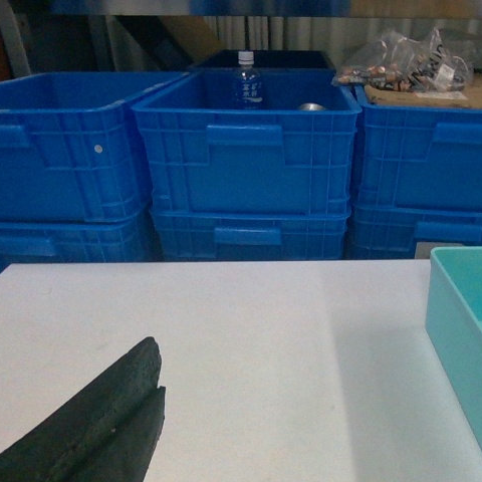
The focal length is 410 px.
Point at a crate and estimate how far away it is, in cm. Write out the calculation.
Pixel: (277, 160)
Opposite edges: (146, 143), (351, 143)
Size in pixels = 351 − 146 = 205 px
True size ≈ 28.9 cm
Distance from the camera = focal length × true size / size in pixels = 410 × 28.9 / 205 = 57.8 cm
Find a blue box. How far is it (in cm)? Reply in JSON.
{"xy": [427, 158], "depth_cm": 60.9}
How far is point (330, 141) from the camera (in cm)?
56.3
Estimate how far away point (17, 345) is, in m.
0.450
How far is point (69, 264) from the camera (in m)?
0.592
